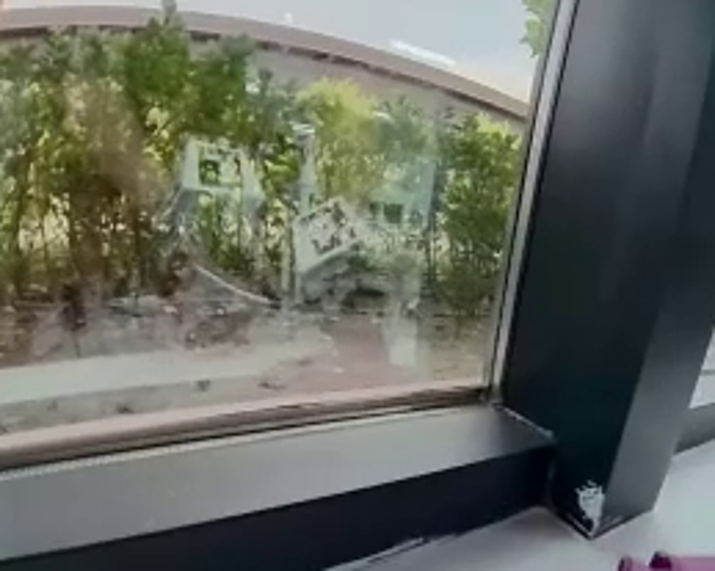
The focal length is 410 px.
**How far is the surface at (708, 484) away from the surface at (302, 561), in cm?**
33.3 centimetres

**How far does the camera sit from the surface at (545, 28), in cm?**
27.7 centimetres

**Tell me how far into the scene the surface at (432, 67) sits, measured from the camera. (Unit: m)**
0.267 metres

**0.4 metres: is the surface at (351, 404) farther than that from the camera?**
No

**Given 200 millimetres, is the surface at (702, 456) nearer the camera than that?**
No

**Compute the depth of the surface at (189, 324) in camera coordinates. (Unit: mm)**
251 millimetres

